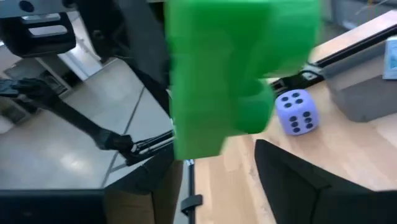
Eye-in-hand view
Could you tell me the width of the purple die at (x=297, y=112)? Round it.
Somewhere near 8 centimeters.
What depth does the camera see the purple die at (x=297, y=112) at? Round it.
I'd say 44 centimeters.
